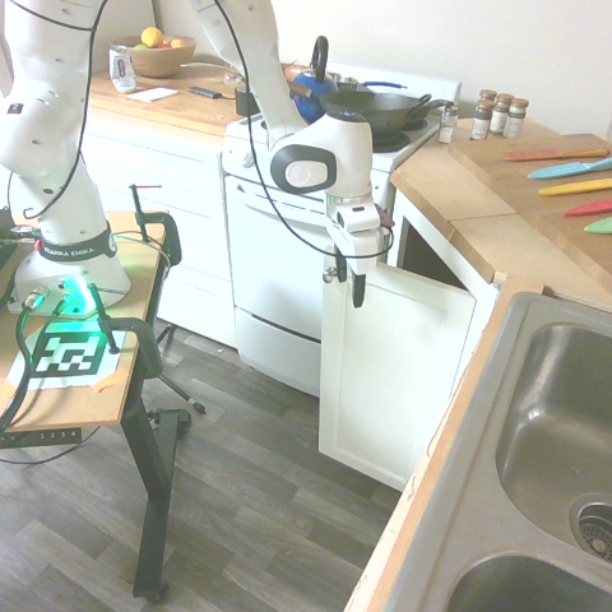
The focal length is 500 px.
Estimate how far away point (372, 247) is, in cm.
86.4
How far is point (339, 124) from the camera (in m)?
0.801
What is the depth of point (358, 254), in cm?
86.2
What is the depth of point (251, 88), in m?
0.846
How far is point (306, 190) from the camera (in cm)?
83.4
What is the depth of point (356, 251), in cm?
85.9
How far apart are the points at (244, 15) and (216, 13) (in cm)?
3.8
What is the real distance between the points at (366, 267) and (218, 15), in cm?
43.8
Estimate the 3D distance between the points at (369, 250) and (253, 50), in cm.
35.6
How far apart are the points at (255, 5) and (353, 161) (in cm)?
26.4
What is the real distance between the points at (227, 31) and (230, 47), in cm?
2.3
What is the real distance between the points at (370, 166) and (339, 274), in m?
0.259
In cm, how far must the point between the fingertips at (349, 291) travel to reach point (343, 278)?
4.1
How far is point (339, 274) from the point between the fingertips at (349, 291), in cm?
4.5
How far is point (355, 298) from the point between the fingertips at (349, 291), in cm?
5.1
